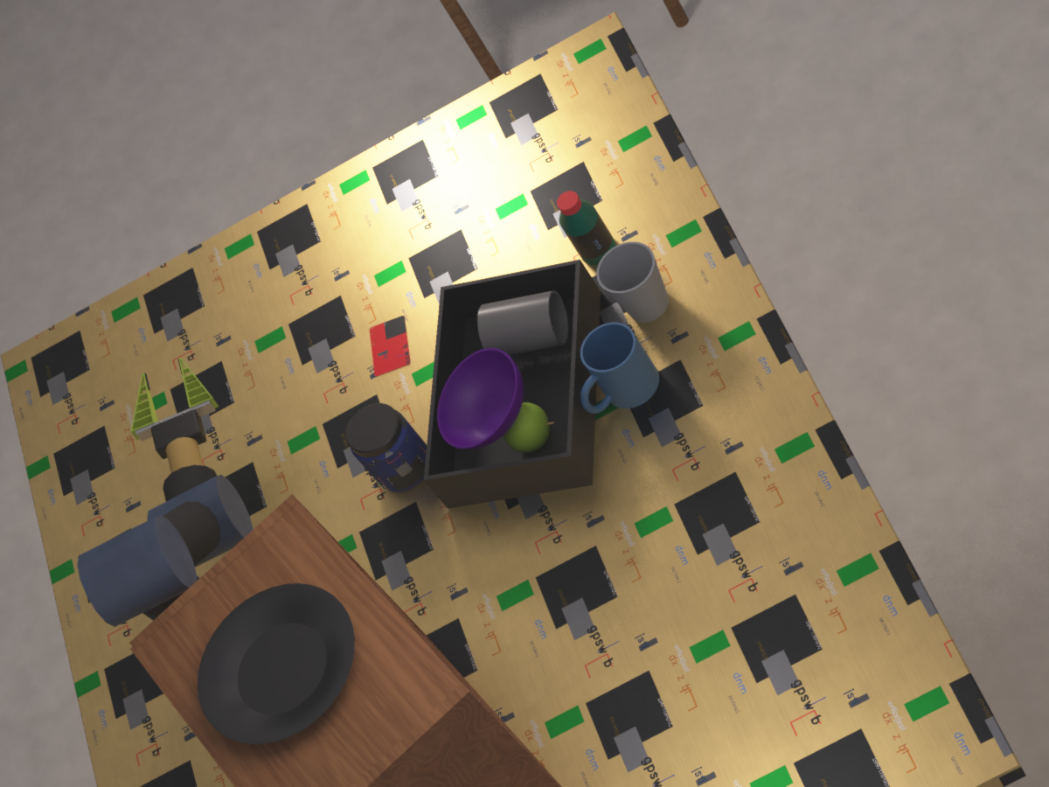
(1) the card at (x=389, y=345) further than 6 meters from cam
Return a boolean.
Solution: false
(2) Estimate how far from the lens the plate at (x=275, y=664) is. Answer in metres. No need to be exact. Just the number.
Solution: 2.5
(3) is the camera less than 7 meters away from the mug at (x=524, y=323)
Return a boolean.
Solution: true
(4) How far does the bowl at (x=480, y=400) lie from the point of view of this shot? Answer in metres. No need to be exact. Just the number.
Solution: 2.9
